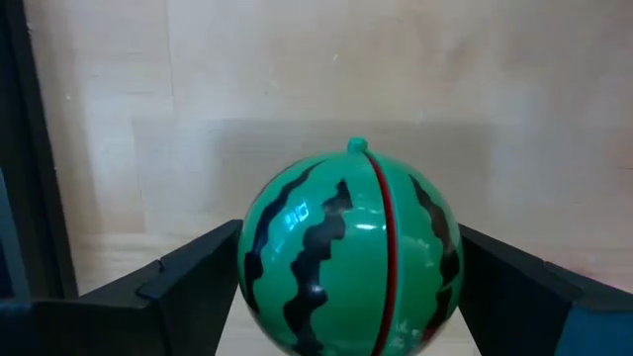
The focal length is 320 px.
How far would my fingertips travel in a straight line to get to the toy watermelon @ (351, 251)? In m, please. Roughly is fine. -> 0.04 metres
